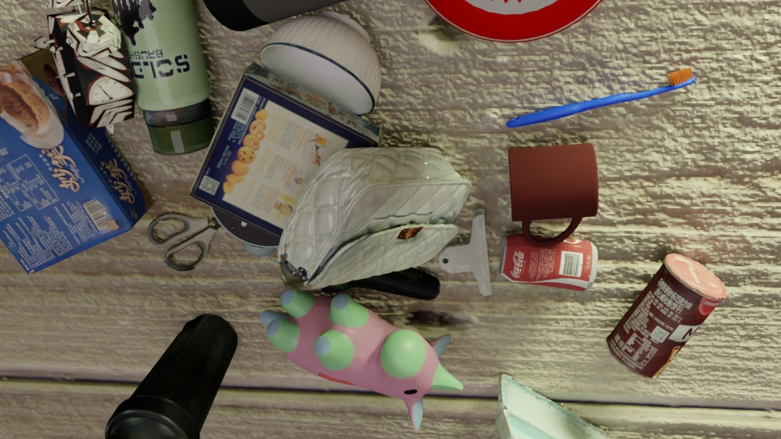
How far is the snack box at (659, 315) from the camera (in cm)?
77.1
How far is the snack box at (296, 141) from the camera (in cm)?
71.1
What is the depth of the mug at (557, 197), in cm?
72.3
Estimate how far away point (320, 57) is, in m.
0.65
